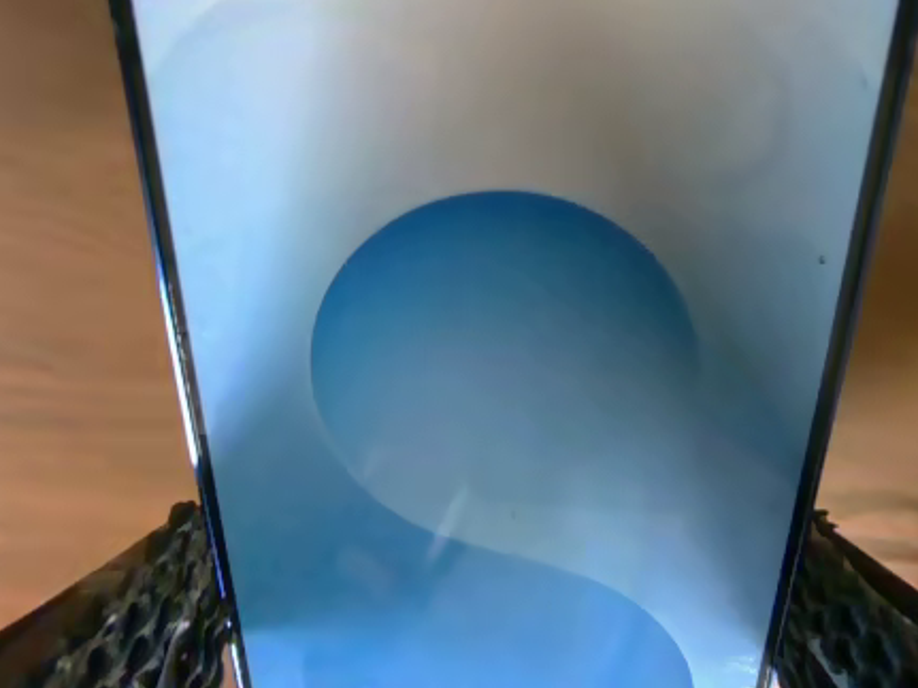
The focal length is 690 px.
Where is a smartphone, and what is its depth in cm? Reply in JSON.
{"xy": [514, 137], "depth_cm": 6.7}
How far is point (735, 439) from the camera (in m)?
0.079
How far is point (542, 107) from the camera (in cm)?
6.6
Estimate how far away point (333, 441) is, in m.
0.080
